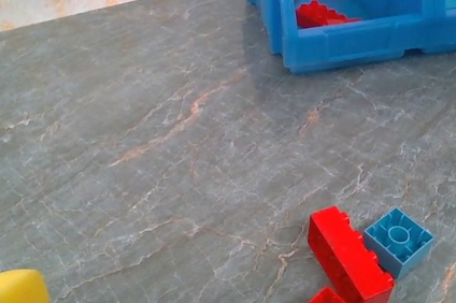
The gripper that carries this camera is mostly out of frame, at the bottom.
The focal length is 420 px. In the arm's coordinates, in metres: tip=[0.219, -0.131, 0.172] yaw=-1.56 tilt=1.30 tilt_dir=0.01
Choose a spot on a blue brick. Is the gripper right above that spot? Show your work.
Blue brick: at (398, 242)
Spot straight below the gripper: below the picture
Offset right in the picture ≈ 0.087 m
Offset up in the picture ≈ 0.107 m
Picture right, in the arm's axes = (cos(yaw), sin(yaw)) = (cos(-1.56), sin(-1.56)) = (0.011, -1.000)
Picture up, in the arm's axes = (-sin(yaw), cos(yaw)) = (1.000, 0.011)
Move = offset right × picture right + offset up × picture up = 0.087 × (0.011, -1.000) + 0.107 × (1.000, 0.011) = (0.108, -0.086) m
New position = tip + move = (0.219, -0.131) + (0.108, -0.086) = (0.327, -0.217) m
Distance to move = √(0.108² + (-0.086)²) = 0.138 m
Lined up (within 0.02 m)? 0.138 ≥ 0.02, so no
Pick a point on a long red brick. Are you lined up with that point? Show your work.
Long red brick: at (347, 260)
Spot straight below the gripper: below the picture
Offset right in the picture ≈ 0.052 m
Offset up in the picture ≈ 0.090 m
Picture right, in the arm's axes = (cos(yaw), sin(yaw)) = (cos(-1.56), sin(-1.56)) = (0.011, -1.000)
Picture up, in the arm's axes = (-sin(yaw), cos(yaw)) = (1.000, 0.011)
Move = offset right × picture right + offset up × picture up = 0.052 × (0.011, -1.000) + 0.090 × (1.000, 0.011) = (0.091, -0.051) m
New position = tip + move = (0.219, -0.131) + (0.091, -0.051) = (0.310, -0.182) m
Distance to move = √(0.091² + (-0.051)²) = 0.104 m
Lined up (within 0.02 m)? 0.104 ≥ 0.02, so no
